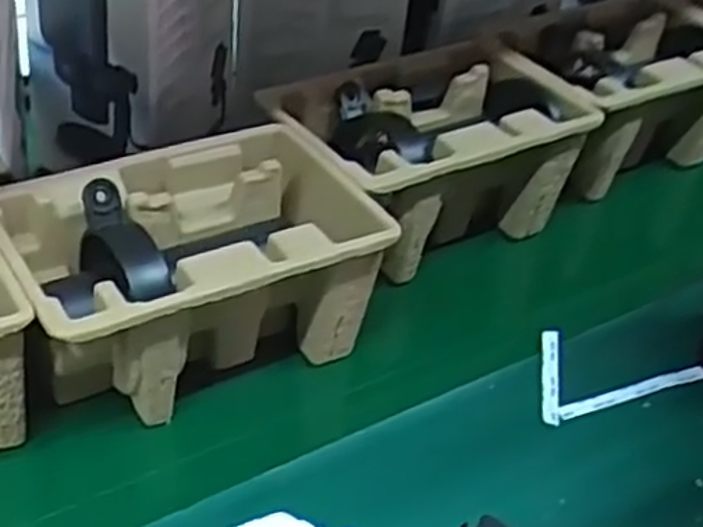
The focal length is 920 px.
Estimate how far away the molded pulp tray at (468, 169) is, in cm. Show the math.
Edges: (256, 95), (602, 121)
Physical size ≈ 26.9 cm
Size in the image = √((602 - 256)² + (121 - 95)²) = 347 px
Distance = focal length · physical size / size in the image = 920 · 26.9 / 347 = 71.3 cm
